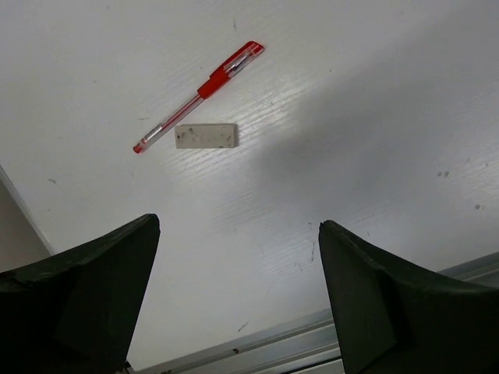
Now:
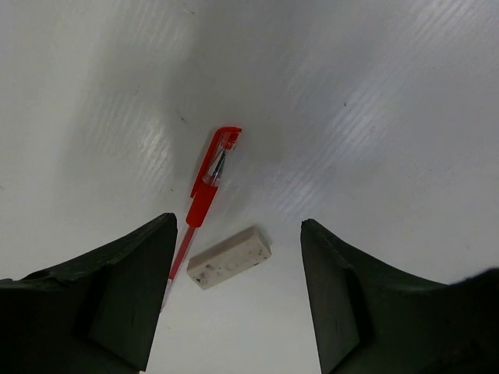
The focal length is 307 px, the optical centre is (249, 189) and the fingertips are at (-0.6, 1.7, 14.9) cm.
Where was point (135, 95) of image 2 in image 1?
out of view
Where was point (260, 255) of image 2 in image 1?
[226, 141]
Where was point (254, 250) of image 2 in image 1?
[225, 134]
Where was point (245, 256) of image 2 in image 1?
[217, 136]
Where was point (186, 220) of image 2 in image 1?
[197, 89]
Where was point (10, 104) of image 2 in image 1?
out of view
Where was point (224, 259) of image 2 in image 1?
[203, 130]
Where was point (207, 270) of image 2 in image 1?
[188, 132]
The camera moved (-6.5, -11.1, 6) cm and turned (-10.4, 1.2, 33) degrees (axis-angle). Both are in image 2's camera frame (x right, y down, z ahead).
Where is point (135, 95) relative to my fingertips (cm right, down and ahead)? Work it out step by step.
Same point in image 1: out of view, so can't triangulate
Estimated depth ≈ 15.6 cm
Right of the camera = (x - centre x) × depth / focal length = (135 - 249) × 15.6 / 307 = -5.8 cm
Down from the camera = (y - centre y) × depth / focal length = (95 - 189) × 15.6 / 307 = -4.8 cm
Offset = (right, down, depth) - fingertips = (-5.8, -4.8, 15.6) - (-0.6, 1.7, 14.9) = (-5.2, -6.5, 0.7) cm
If I closed now, would that point be between the fingertips? no
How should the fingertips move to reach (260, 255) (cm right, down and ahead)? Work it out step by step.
Same point in image 1: (226, 141)
Lens distortion: small
With the camera's turn undone = (226, 141) rotated by (10.4, -1.2, -33) degrees = (179, 108)
Shift in y = 108 - 255 = -147 px
Pixels from centre = 108 - 189 = -81 px
Depth = (focal length × move down - pixels from centre × move ahead) / shift = (307 × (-11.1) - (-81) × 6) / (-147) = (-3407.7 - (-486)) / (-147) = -2921.7 / (-147) = 19.9 cm
Right of the camera = (x - centre x) × depth / focal length = (260 - 249) × 19.9 / 307 = 0.7 cm
Down from the camera = (y - centre y) × depth / focal length = (255 - 189) × 19.9 / 307 = 4.3 cm
Offset = (right, down, depth) - fingertips = (0.7, 4.3, 19.9) - (-0.6, 1.7, 14.9) = (1.3, 2.6, 5.0) cm
If I closed now, would that point be between the fingertips? no
